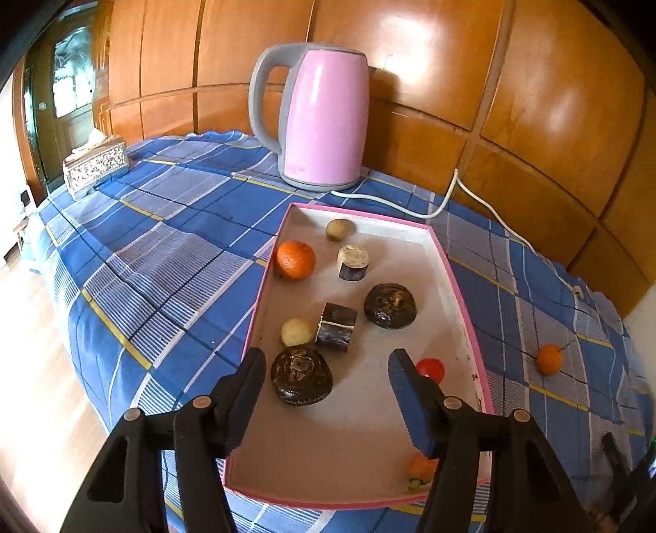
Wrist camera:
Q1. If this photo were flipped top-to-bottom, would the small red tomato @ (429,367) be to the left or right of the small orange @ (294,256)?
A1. right

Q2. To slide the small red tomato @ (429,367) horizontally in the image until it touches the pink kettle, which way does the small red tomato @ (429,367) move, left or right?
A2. left

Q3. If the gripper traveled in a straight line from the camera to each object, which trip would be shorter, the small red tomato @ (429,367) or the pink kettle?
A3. the small red tomato

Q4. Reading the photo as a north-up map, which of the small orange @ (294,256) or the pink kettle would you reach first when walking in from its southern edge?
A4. the small orange

